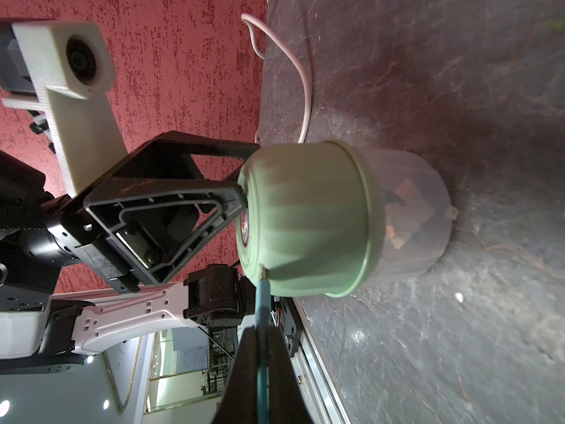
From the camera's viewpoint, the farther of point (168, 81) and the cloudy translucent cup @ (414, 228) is point (168, 81).
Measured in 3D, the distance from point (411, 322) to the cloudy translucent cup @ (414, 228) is 81 millimetres.
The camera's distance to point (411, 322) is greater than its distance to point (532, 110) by 63 millimetres.
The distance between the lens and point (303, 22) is 311 millimetres.
